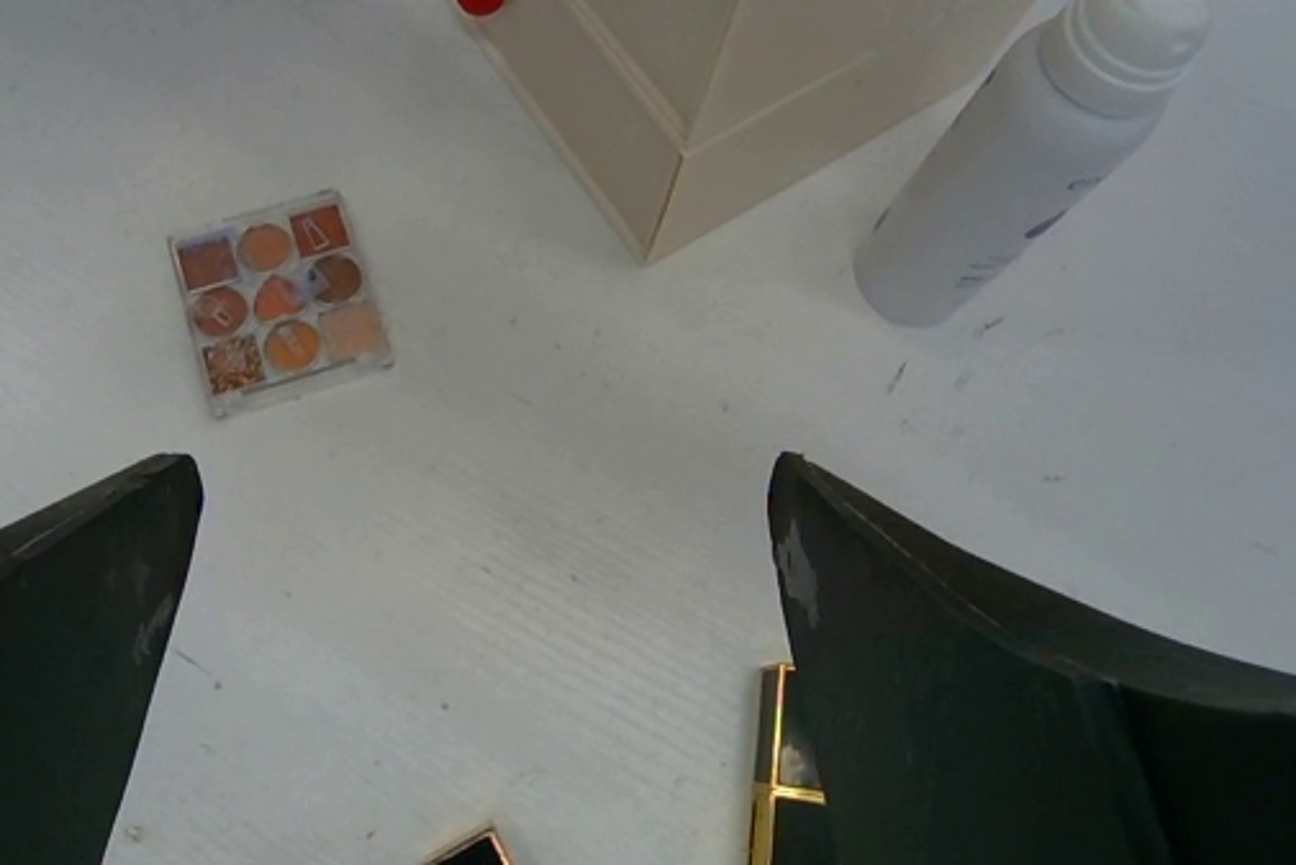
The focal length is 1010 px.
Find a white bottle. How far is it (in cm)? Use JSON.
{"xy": [1074, 98], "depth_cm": 25.3}
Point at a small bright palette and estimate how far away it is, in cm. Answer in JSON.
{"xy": [286, 319], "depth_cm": 35.9}
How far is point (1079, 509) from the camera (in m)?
0.352
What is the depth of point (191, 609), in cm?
32.8
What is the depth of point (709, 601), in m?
0.336
